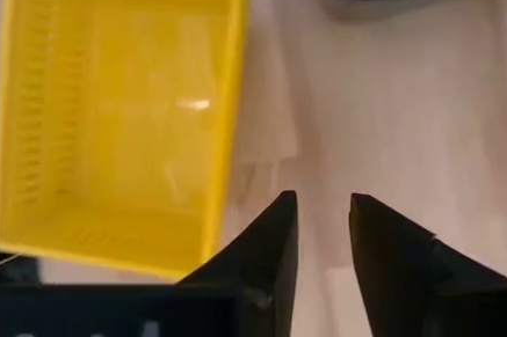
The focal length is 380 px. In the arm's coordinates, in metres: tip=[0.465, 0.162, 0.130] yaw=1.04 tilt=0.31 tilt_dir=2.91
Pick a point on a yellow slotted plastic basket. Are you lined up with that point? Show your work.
Yellow slotted plastic basket: at (114, 114)
Where the gripper would land: (328, 154)
Error right in the image ≈ -0.140 m
Error up in the image ≈ 0.027 m
Image right, in the arm's axes = (cos(yaw), sin(yaw)) = (cos(1.04), sin(1.04)) = (0.506, 0.862)
Image up, in the arm's axes = (-sin(yaw), cos(yaw)) = (-0.862, 0.506)
Move = error right · image right + error up · image up = -0.140 · (0.506, 0.862) + 0.027 · (-0.862, 0.506) = (-0.094, -0.107) m
New position = tip + move = (0.465, 0.162) + (-0.094, -0.107) = (0.371, 0.055) m
Distance to move = √((-0.094)² + (-0.107)²) = 0.142 m
Lined up (within 0.02 m)? 0.142 ≥ 0.02, so no
